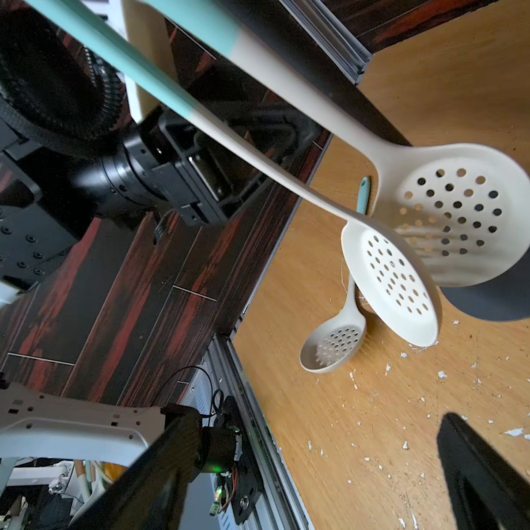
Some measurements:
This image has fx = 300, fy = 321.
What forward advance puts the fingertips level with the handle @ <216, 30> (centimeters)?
8.8 centimeters

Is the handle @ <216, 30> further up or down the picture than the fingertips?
up

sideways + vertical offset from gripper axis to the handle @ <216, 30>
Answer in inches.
1.6 inches left / 4.5 inches up

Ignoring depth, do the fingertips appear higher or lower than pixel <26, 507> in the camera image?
higher

